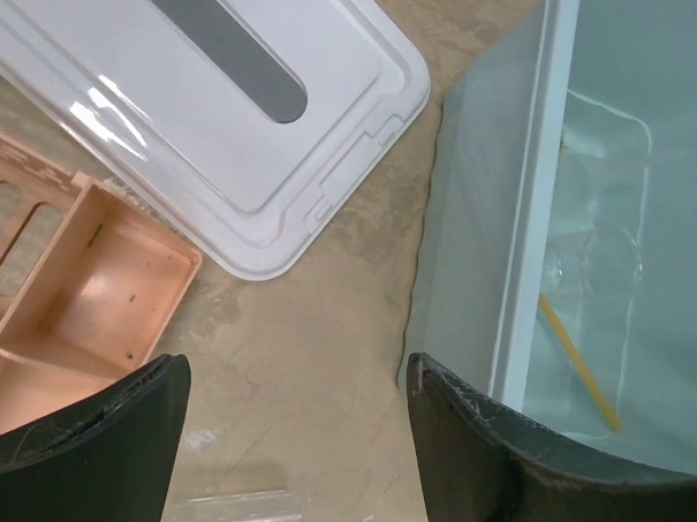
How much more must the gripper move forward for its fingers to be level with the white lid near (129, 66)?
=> 21.0 cm
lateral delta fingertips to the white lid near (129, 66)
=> left: 10.7 cm
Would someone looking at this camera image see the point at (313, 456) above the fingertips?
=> no
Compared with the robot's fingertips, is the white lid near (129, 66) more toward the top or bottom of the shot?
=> top
